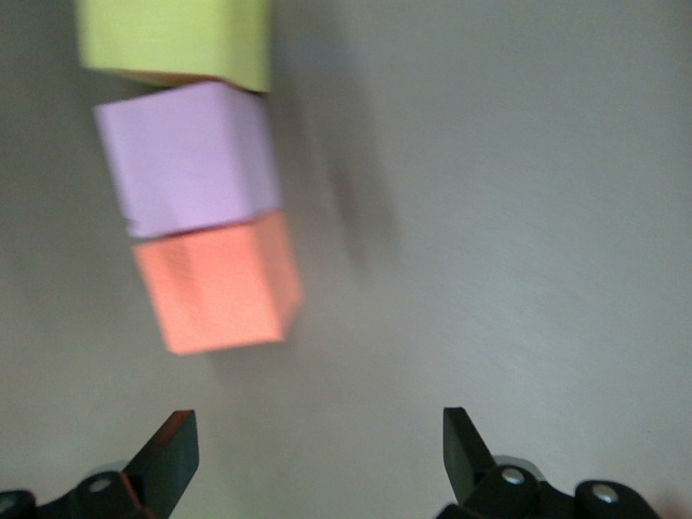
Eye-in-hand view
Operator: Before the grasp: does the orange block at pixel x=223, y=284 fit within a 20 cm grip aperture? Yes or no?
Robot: Yes.
